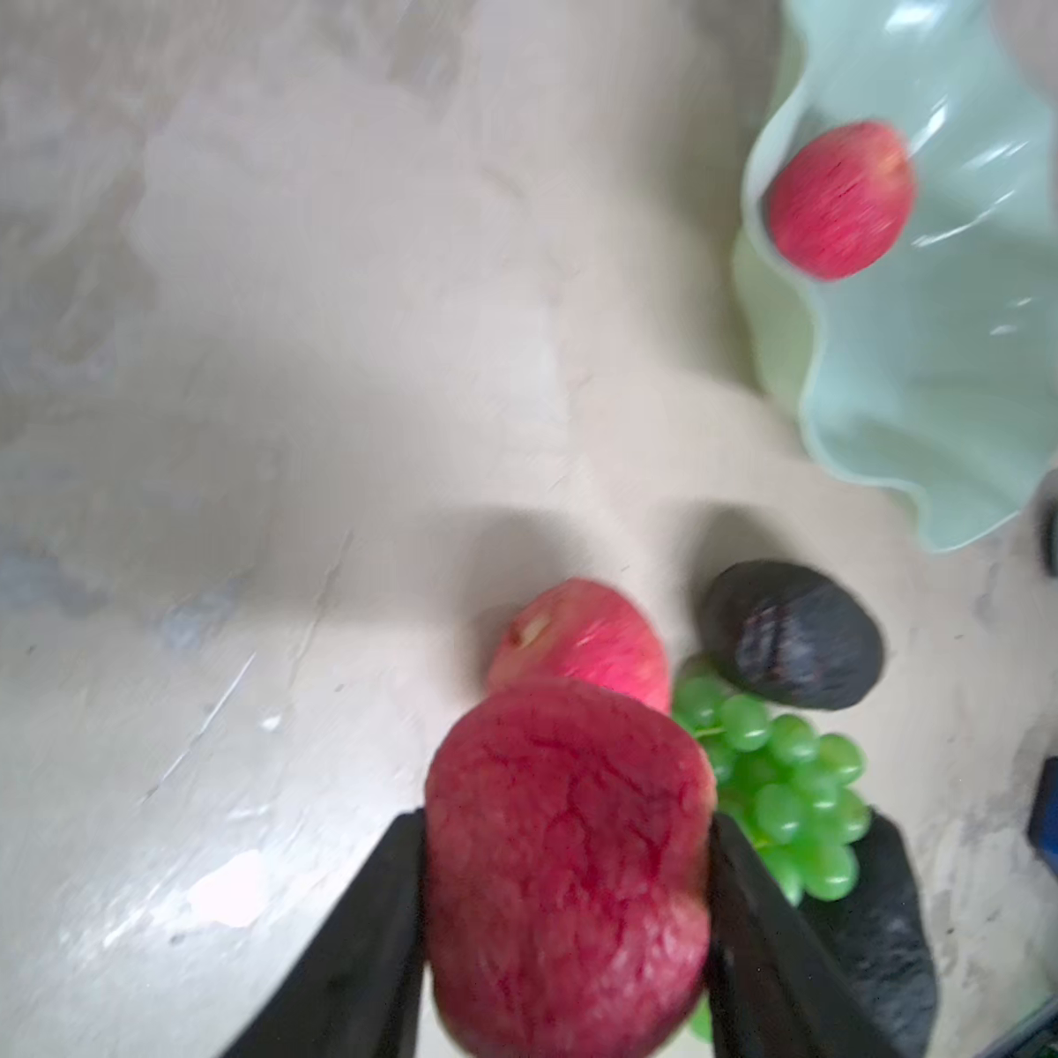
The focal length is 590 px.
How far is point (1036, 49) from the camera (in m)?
0.439
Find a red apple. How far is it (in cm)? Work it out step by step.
Pixel: (844, 192)
Opposite edges: (804, 147), (885, 252)
Size in pixels = sqrt((885 - 804)**2 + (252 - 147)**2) = 133 px
Physical size ~ 5.2 cm
Depth = focal length * physical size / size in pixels = 590 * 5.2 / 133 = 23.1 cm
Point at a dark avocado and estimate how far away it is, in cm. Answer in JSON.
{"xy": [791, 637], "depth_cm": 21.1}
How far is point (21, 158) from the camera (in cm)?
14.3
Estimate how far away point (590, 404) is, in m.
0.225
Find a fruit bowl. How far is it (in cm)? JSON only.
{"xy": [908, 358], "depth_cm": 32.0}
